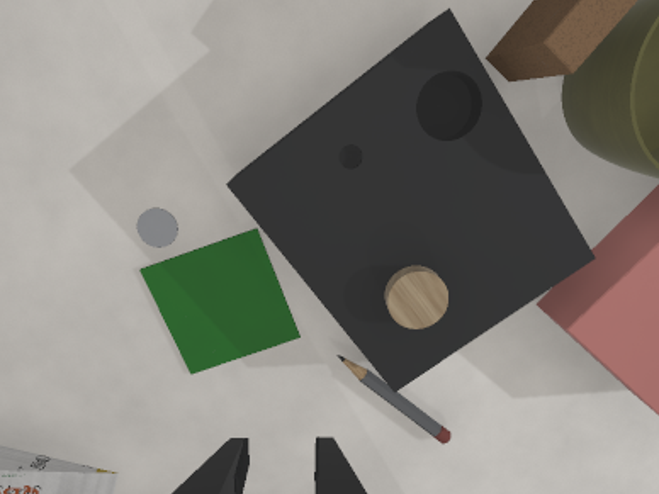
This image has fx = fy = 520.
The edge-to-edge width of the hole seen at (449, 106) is 0.04 m.
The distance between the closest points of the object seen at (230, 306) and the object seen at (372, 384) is 0.03 m.
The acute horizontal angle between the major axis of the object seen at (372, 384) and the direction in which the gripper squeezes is 41°.
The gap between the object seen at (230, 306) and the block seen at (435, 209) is 0.01 m.
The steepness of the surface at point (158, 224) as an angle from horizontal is 0°.
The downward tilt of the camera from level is 75°.
